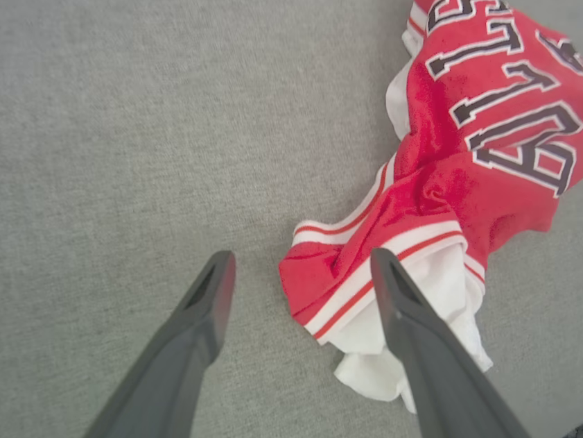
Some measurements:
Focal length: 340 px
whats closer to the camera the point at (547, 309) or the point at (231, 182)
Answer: point at (231, 182)
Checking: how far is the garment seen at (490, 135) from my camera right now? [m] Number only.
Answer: 0.184
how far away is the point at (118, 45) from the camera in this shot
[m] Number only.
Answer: 0.205
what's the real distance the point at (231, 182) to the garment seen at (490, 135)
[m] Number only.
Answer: 0.149
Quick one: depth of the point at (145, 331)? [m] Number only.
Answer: 0.175
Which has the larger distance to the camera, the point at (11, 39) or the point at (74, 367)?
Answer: point at (11, 39)
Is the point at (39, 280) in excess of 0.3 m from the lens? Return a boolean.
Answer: false
